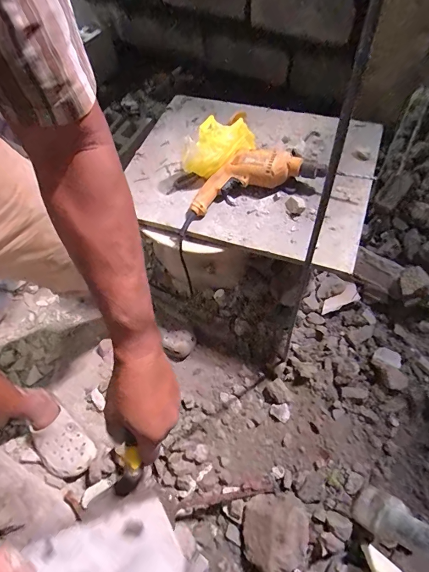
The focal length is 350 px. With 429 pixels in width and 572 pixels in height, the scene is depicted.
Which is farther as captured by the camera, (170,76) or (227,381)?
(170,76)

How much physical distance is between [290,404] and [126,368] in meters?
0.67

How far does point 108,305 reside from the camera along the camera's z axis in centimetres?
35.8

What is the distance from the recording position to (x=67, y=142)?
12.58 inches

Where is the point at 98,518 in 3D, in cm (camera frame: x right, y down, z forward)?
(-13.2, 26.4, 40.9)

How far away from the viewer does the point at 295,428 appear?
88.9cm

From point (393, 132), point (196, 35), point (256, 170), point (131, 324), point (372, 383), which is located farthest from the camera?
point (196, 35)

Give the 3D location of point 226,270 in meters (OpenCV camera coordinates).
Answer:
(0.040, -0.049, 1.104)

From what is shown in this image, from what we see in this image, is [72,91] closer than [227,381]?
Yes

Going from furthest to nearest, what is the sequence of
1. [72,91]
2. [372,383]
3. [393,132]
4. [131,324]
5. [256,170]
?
[393,132] → [372,383] → [256,170] → [131,324] → [72,91]

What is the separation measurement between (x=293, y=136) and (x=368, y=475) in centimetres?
86.3

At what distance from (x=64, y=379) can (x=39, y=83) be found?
95.2 centimetres

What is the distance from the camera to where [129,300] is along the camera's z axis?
361mm

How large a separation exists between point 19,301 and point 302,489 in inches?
39.55

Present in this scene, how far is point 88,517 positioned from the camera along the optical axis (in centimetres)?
41.0

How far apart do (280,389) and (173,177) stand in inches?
24.68

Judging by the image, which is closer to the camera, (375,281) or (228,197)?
(228,197)

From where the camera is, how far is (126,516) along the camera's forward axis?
41.3 centimetres

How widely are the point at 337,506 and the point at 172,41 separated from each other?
1812 millimetres

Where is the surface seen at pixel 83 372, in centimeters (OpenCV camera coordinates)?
(-38.7, 25.6, 105.0)

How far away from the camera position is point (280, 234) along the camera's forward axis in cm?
77.6

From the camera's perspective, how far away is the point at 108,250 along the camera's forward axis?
344 millimetres

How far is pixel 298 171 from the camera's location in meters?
0.81
